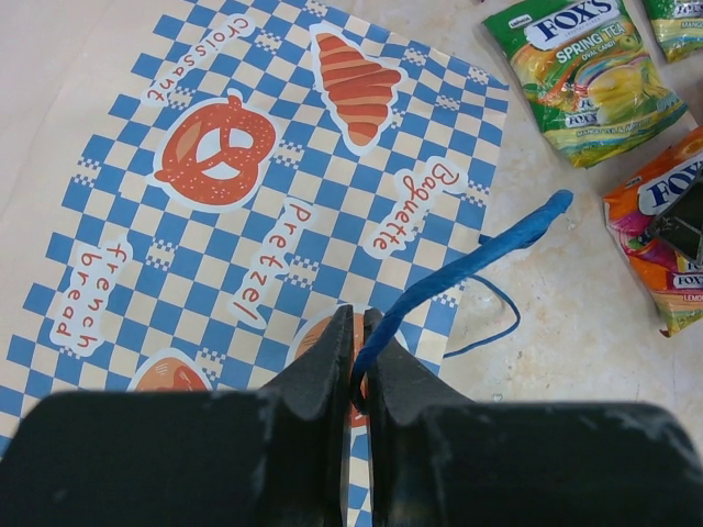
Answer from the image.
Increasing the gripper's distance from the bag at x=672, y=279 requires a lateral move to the left.
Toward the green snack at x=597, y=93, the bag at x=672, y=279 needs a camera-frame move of 6 centimetres left, 16 centimetres up and 1 centimetre forward.
